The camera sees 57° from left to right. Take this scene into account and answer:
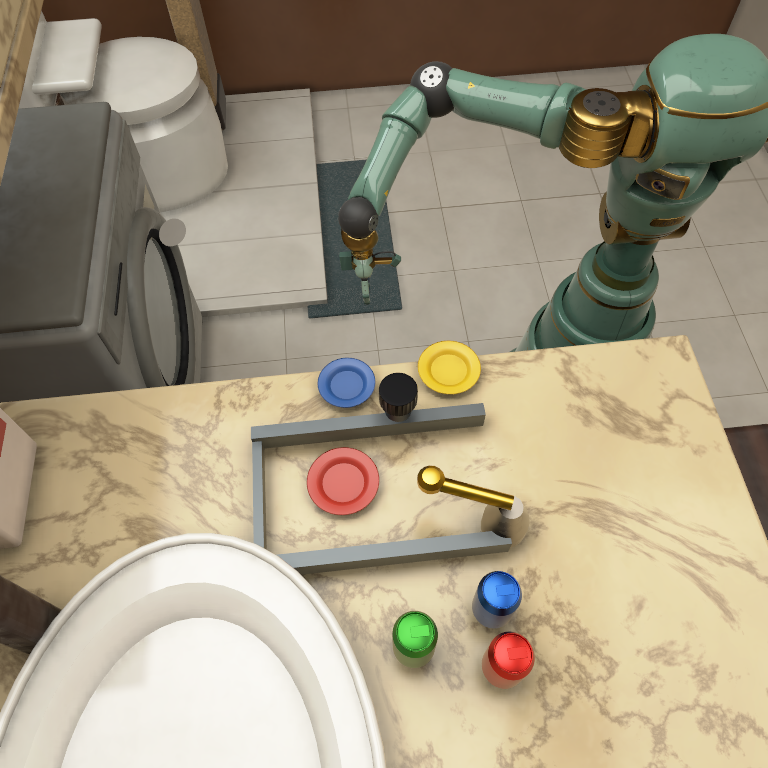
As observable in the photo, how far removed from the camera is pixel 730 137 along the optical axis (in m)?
1.070

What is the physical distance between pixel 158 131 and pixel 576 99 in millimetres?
1664

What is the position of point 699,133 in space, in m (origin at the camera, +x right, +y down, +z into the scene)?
(0.475, -0.377, 1.062)

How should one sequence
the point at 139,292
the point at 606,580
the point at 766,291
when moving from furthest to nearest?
the point at 766,291 > the point at 139,292 > the point at 606,580

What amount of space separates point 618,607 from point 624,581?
4.1 cm

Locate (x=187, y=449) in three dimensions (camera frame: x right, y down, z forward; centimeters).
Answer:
(-32.6, 10.9, 116.9)

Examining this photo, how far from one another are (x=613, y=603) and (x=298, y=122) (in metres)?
2.352

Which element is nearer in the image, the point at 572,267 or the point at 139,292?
the point at 139,292

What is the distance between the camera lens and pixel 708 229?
2553 mm

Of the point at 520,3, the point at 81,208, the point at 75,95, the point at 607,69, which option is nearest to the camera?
the point at 81,208

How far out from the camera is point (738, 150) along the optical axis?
1.096 m

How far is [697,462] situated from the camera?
45.03 inches

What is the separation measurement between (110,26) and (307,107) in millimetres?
777

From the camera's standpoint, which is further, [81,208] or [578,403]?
[81,208]

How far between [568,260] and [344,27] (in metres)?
1.267

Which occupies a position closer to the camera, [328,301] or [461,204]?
[328,301]

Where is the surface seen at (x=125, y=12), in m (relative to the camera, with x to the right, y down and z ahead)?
(-0.951, -1.367, 2.597)

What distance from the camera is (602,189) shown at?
8.729ft

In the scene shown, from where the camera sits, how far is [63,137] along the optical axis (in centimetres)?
156.9

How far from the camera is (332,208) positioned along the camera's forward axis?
2616mm

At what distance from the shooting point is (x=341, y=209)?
1172mm

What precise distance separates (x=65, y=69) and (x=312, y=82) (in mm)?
1054

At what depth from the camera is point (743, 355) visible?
89.76 inches
